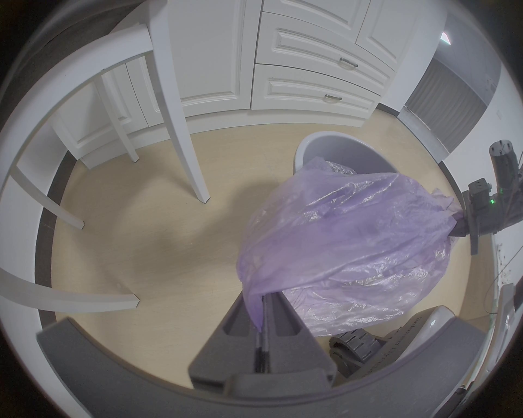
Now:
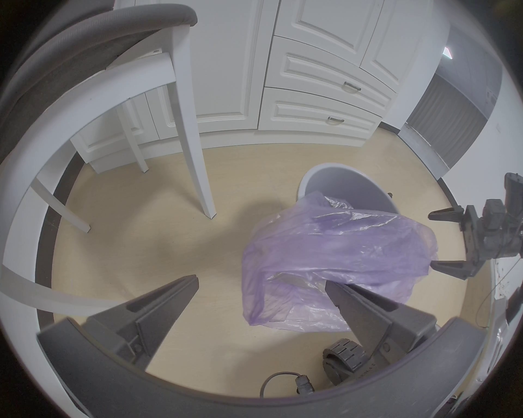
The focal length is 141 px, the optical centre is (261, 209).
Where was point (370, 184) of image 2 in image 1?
[374, 155]
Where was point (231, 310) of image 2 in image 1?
[229, 299]
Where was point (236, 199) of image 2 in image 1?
[230, 181]
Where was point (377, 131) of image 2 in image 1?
[376, 111]
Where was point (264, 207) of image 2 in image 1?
[261, 188]
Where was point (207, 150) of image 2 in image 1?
[199, 134]
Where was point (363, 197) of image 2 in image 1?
[367, 170]
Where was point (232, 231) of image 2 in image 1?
[228, 215]
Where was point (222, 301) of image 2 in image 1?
[219, 290]
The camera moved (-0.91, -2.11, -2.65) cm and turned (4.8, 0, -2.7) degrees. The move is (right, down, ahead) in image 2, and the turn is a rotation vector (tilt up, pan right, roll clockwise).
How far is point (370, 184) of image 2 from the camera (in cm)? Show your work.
Match in image 1: (374, 155)
Lens distortion: too large to triangulate
Depth ~ 24.4 cm
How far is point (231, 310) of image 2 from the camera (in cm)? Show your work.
Match in image 1: (229, 299)
Lens distortion: too large to triangulate
Depth ~ 28.9 cm
